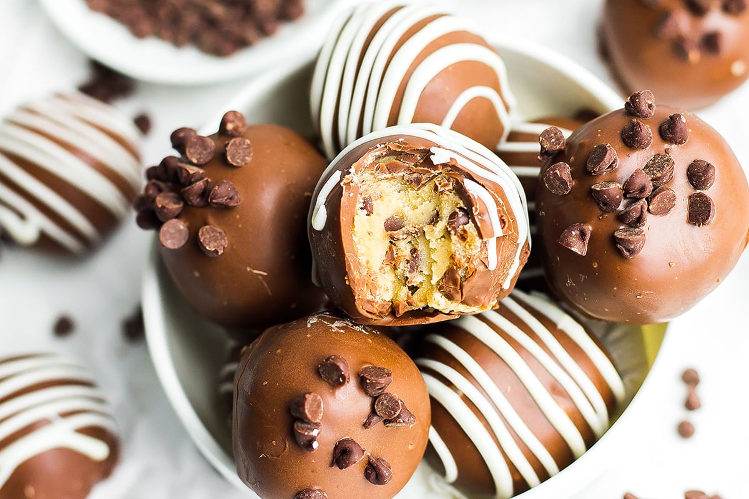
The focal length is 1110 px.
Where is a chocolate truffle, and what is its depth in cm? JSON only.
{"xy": [417, 227], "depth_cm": 19.0}
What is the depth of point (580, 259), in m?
0.19
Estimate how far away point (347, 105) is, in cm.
21.1
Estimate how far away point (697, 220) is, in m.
0.19
